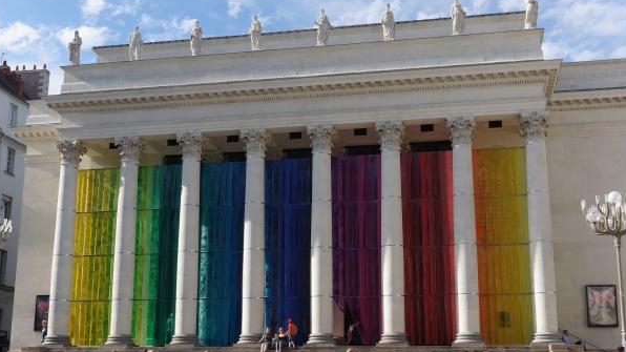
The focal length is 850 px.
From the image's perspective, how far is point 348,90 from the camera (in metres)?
34.8

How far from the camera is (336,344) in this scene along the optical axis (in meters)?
34.6

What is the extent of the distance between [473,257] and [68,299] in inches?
666

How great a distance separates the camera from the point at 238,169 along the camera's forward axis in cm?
3633

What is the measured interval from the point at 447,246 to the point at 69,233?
1601cm

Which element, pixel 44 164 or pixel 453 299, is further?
pixel 44 164

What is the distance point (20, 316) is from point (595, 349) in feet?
83.9

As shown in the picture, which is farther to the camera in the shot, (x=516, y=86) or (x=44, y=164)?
(x=44, y=164)

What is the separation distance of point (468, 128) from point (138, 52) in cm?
1540

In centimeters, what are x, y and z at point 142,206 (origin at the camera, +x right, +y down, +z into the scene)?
(-745, 133, 3701)

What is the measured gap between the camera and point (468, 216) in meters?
32.9

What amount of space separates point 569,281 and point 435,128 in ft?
27.7

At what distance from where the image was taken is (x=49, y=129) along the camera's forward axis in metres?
40.6

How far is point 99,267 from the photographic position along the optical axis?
36879 mm

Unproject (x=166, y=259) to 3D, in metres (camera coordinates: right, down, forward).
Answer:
(-6.33, 3.59, 36.67)

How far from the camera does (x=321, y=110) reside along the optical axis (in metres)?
35.0

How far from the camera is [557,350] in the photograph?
2997cm

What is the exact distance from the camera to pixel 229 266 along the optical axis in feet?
117

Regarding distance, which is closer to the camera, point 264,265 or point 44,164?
point 264,265

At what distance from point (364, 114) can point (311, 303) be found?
7941mm

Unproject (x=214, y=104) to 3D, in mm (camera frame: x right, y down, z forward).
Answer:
(-4183, -3042, 36135)
